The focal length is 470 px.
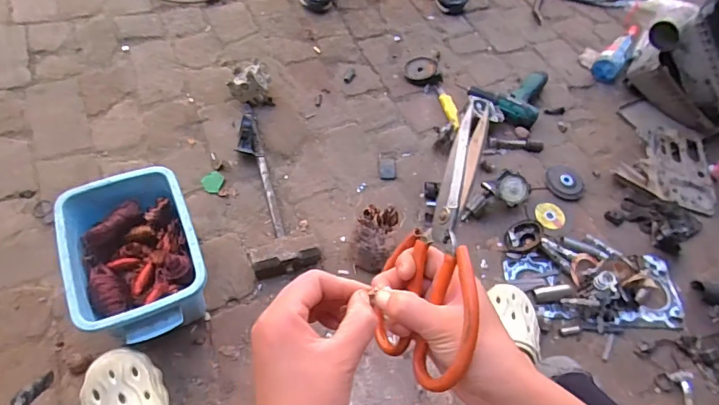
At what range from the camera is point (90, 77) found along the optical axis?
109.6 cm

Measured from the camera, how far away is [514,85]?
3.811 ft

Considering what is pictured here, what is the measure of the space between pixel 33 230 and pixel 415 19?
3.335 ft

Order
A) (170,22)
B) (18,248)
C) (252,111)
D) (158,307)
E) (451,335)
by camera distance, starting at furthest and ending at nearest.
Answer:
(170,22)
(252,111)
(18,248)
(158,307)
(451,335)

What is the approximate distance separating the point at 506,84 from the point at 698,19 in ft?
1.287

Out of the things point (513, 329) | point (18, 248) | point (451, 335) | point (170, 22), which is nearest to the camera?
point (451, 335)

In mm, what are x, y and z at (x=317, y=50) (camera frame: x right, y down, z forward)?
(-107, -386, 1194)

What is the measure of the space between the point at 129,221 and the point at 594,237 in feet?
2.884

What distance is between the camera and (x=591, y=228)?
967mm

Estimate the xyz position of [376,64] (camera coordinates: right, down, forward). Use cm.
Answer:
(4.3, -34.6, 118.2)

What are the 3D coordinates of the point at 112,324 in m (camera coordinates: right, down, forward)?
(-0.365, 0.180, 0.696)

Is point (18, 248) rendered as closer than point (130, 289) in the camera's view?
No

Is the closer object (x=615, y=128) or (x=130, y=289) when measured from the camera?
(x=130, y=289)

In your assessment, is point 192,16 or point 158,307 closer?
point 158,307

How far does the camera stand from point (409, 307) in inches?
12.50

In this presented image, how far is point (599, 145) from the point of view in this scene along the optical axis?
42.27 inches

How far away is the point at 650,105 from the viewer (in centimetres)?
108.4

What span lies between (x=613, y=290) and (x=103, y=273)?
2.901ft

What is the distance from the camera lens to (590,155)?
1.064 meters

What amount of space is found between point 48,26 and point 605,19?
1430mm

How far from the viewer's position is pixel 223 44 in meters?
1.184

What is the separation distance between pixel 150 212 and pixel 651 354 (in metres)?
0.922

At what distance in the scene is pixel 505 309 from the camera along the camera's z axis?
82.0 centimetres
